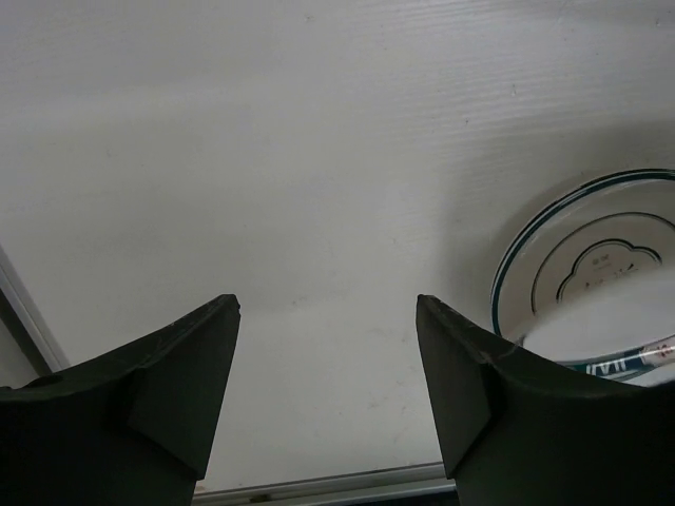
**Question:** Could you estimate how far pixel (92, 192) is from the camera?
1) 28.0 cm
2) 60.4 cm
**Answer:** 1) 28.0 cm

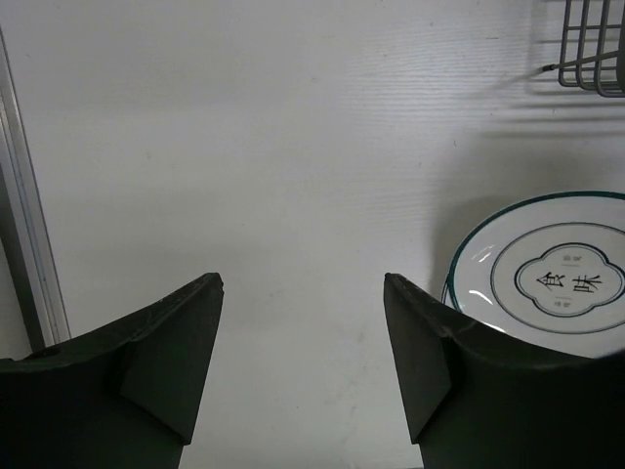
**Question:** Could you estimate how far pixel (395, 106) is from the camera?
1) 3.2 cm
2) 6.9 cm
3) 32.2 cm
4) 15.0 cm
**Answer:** 3) 32.2 cm

